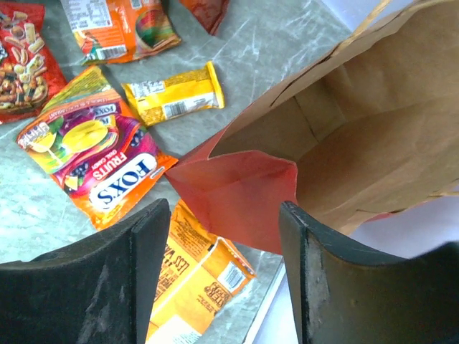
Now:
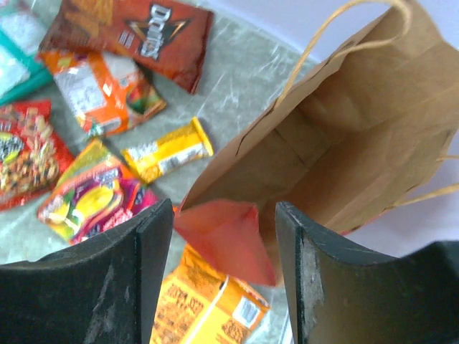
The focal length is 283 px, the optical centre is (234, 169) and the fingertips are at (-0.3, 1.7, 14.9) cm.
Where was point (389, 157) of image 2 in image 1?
[421, 143]
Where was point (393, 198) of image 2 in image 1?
[435, 187]
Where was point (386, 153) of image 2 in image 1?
[416, 138]
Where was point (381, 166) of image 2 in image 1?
[410, 151]
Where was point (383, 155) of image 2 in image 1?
[413, 140]
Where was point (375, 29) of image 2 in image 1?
out of view
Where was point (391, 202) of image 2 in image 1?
[434, 190]
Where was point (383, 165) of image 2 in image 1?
[413, 151]
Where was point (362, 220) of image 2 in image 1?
[400, 203]
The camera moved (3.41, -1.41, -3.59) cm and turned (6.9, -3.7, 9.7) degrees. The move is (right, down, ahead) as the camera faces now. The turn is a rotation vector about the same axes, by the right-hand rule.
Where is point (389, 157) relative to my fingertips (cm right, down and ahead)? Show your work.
Same point in image 1: (421, 143)
Lens distortion: small
Corrected for the turn = (421, 143) rotated by (-6.9, 3.7, -9.7) degrees = (442, 143)
Parallax in x = 442 - 389 = 53 px
Pixels from centre = 442 - 234 = 208 px
Depth = (focal length · move right - pixels from centre · move ahead) / parallax = (283 · 3.41 - 208 · (-3.59)) / 53 = (965.03 - (-746.72)) / 53 = 1711.75 / 53 = 32.3 cm
Right of the camera ≈ 17.9 cm
Down from the camera ≈ -1.5 cm
Offset = (right, down, depth) - fingertips = (17.9, -1.5, 32.3) - (-0.3, 1.7, 14.9) = (18.2, -3.2, 17.4) cm
Would the fingertips close on that exact spot? no
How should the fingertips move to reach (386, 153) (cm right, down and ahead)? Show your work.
Same point in image 1: (416, 138)
Lens distortion: small
Corrected for the turn = (416, 138) rotated by (-6.9, 3.7, -9.7) degrees = (435, 139)
Parallax in x = 435 - 386 = 49 px
Pixels from centre = 435 - 234 = 201 px
Depth = (focal length · move right - pixels from centre · move ahead) / parallax = (283 · 3.41 - 201 · (-3.59)) / 49 = (965.03 - (-721.59)) / 49 = 1686.62 / 49 = 34.4 cm
Right of the camera ≈ 18.5 cm
Down from the camera ≈ -2.1 cm
Offset = (right, down, depth) - fingertips = (18.5, -2.1, 34.4) - (-0.3, 1.7, 14.9) = (18.8, -3.8, 19.5) cm
Would the fingertips close on that exact spot? no
